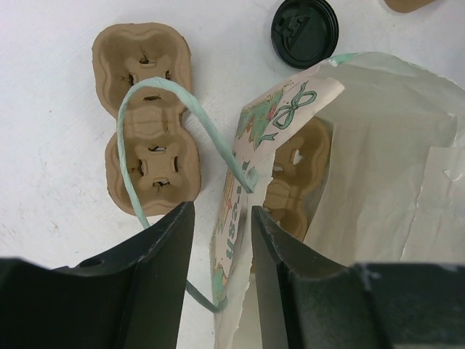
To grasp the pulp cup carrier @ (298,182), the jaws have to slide right.
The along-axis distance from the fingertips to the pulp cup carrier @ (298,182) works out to 155 millimetres.
